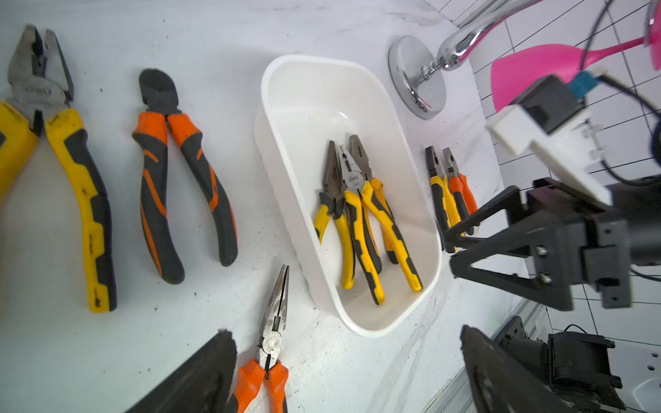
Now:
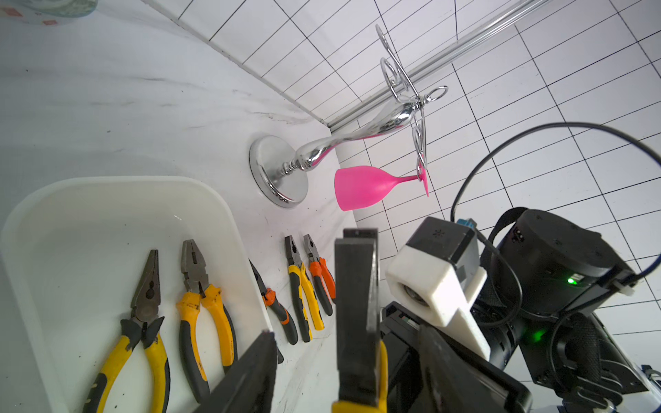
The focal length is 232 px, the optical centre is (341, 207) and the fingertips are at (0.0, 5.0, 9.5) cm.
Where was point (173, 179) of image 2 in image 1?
[348, 64]
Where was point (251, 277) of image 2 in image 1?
[414, 172]
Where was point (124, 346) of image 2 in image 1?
[325, 212]
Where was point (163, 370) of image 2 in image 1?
[350, 238]
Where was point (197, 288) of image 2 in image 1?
[365, 179]
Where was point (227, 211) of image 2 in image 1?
[390, 103]
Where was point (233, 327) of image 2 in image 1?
[393, 220]
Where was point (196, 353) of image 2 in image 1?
[370, 232]
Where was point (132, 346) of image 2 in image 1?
[329, 213]
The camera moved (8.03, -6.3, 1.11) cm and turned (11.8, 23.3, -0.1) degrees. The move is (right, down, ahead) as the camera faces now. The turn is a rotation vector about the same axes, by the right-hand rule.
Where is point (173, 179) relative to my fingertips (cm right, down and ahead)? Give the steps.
Same point in image 1: (348, 64)
Lens distortion: small
Corrected for the turn = (348, 64) rotated by (-11.8, -23.3, 0.1) degrees = (253, 116)
Disparity in x = 253 − 173 = 80 px
Pixels from centre = 253 − 341 = -88 px
Depth = (focal length × move right − pixels from centre × move ahead) / disparity = (232 × 8.03 − (-88) × 1.11) / 80 = (1862.96 − (-97.68)) / 80 = 1960.64 / 80 = 24.5 cm
Right of the camera ≈ -17.9 cm
Down from the camera ≈ -2.8 cm
Offset = (right, down, depth) − fingertips = (-17.9, -2.8, 24.5) − (0.0, 5.0, 9.5) = (-17.9, -7.8, 15.0) cm
Is that point where the fingertips would close? no
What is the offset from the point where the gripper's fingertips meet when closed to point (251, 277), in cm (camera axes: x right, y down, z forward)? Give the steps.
Same point in image 1: (414, 172)
Lens distortion: small
Corrected for the turn = (414, 172) rotated by (-11.8, -23.3, 0.1) degrees = (317, 221)
Disparity in x = 317 − 251 = 66 px
Pixels from centre = 317 − 341 = -24 px
Depth = (focal length × move right − pixels from centre × move ahead) / disparity = (232 × 8.03 − (-24) × 1.11) / 66 = (1862.96 − (-26.64)) / 66 = 1889.6 / 66 = 28.6 cm
Right of the camera ≈ -11.2 cm
Down from the camera ≈ 8.2 cm
Offset = (right, down, depth) − fingertips = (-11.2, 8.2, 28.6) − (0.0, 5.0, 9.5) = (-11.2, 3.2, 19.1) cm
Is that point where the fingertips would close? no
